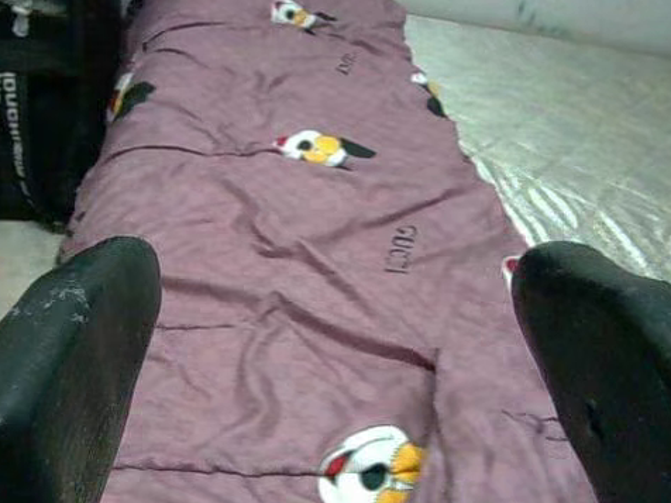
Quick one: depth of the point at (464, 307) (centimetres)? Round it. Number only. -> 58
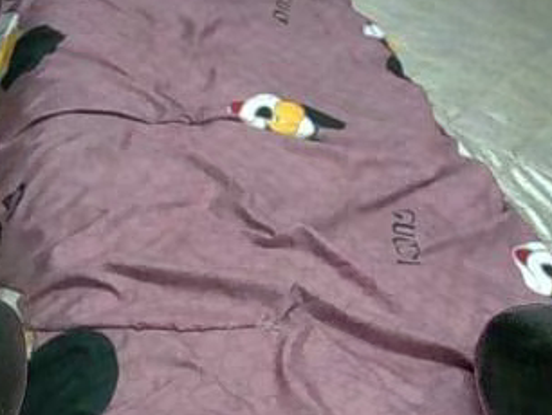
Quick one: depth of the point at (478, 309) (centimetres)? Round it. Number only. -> 65
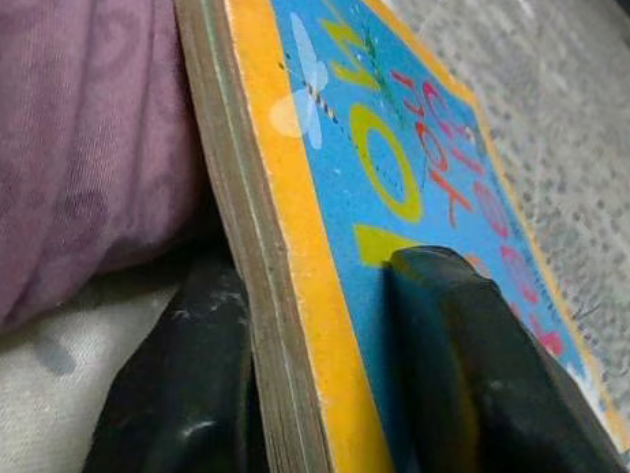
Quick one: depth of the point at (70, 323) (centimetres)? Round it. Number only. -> 9
